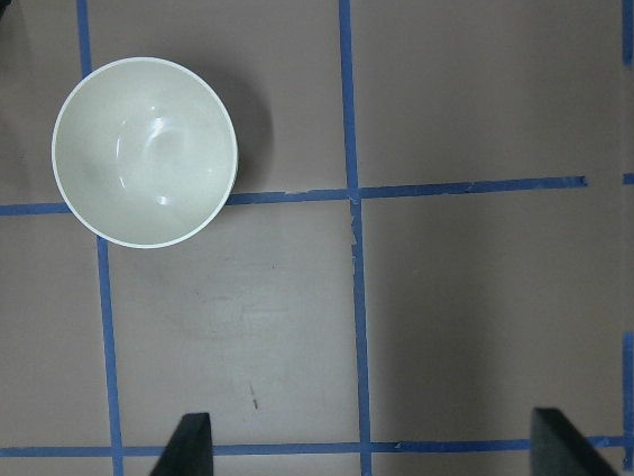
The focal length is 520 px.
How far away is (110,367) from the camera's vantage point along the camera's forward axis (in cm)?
50.4

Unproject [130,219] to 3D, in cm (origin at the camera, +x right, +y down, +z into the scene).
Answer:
(-16.3, -1.6, 46.0)

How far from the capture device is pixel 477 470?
1.591 ft

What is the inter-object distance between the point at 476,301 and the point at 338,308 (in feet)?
0.413

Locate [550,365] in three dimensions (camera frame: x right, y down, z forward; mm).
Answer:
(213, 116, 470)

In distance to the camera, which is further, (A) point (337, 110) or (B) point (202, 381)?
(B) point (202, 381)

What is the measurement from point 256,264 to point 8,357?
26.2 centimetres

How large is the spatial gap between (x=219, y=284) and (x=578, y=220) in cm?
33.0

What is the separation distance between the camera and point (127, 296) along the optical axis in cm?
49.7

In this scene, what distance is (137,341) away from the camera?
50.0 centimetres

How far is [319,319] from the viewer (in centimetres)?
48.3

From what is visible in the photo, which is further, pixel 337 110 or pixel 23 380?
pixel 23 380

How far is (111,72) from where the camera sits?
0.412 meters

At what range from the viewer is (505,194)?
458mm

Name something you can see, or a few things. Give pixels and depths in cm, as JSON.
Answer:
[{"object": "bowl", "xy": [145, 152], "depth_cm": 47.7}]

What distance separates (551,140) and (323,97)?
0.672 ft

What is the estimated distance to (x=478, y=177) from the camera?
1.505ft
